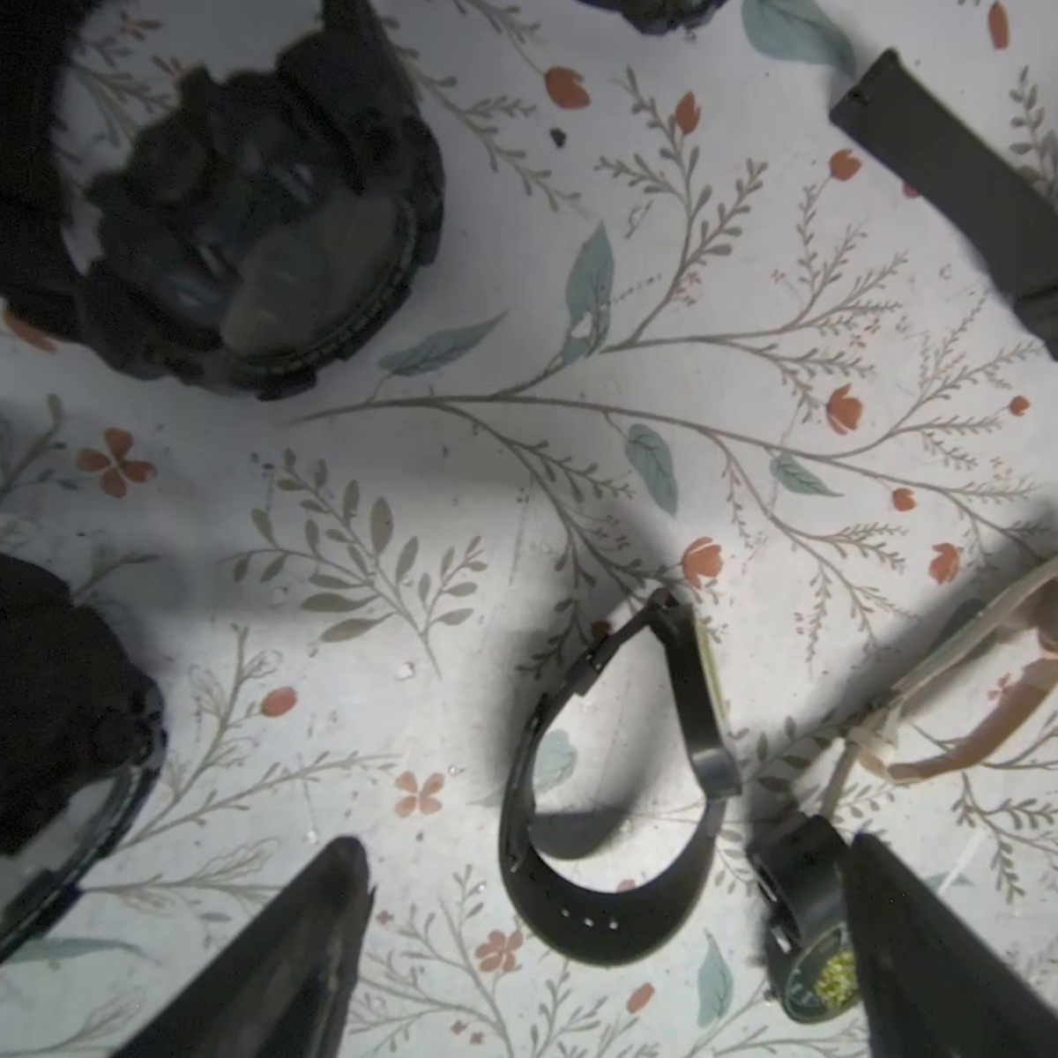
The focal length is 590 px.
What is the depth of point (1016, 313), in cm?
15.5
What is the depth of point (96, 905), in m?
0.130
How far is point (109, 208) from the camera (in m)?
0.071
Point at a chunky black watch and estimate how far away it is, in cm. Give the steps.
Location: (596, 927)
Opposite edges: (564, 954), (684, 605)
Apparent size = √((684 - 564)² + (954 - 605)²) = 369 px
Real size ≈ 8.1 cm
Distance from the camera = focal length · real size / apparent size = 590 · 8.1 / 369 = 13.0 cm
